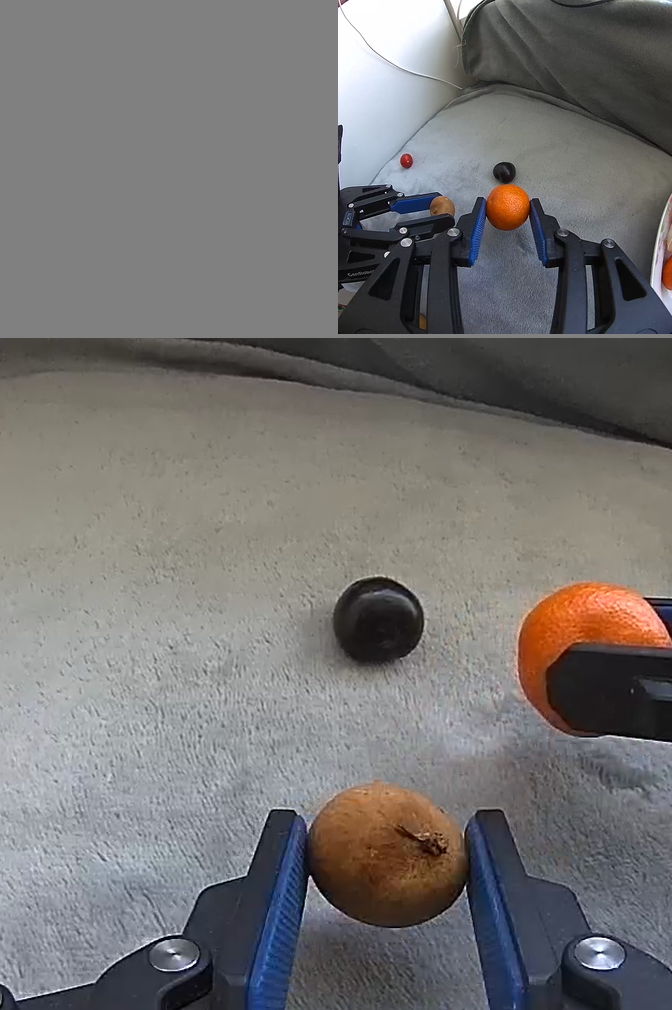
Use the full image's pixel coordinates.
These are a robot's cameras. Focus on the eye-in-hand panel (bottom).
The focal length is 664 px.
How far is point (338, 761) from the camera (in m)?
0.160
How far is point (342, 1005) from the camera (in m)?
0.120
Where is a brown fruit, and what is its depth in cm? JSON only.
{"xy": [387, 854], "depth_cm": 10.9}
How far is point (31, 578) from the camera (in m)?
0.172
